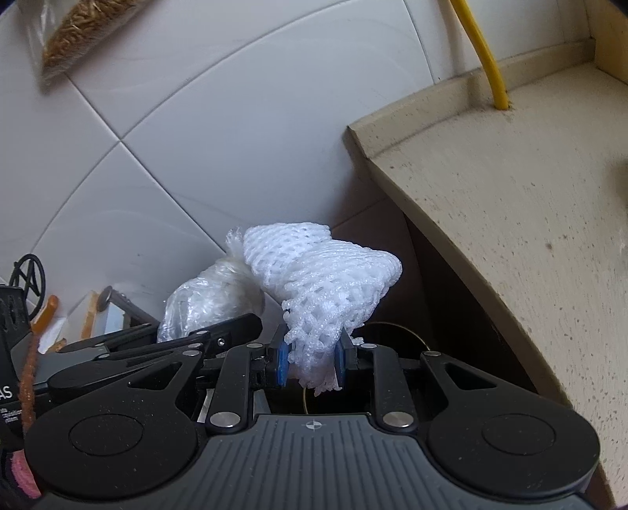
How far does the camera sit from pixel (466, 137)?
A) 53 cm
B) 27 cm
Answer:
B)
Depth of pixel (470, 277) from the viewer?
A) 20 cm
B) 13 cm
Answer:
A)
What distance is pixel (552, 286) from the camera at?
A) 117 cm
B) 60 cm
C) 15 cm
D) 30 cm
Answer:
C)
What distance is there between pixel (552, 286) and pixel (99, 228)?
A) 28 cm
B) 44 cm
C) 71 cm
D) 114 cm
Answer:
B)
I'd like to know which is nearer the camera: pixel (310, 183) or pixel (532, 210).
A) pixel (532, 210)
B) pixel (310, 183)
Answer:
A)
